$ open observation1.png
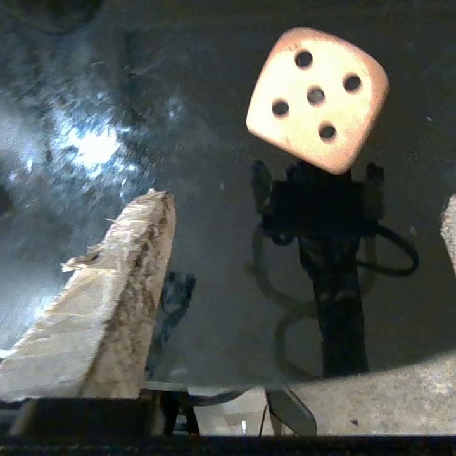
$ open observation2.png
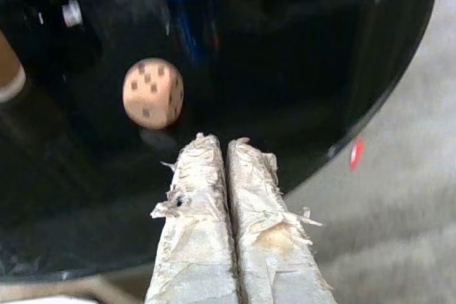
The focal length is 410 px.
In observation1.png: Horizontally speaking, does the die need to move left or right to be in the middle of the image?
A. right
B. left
B
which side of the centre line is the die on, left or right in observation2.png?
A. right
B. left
B
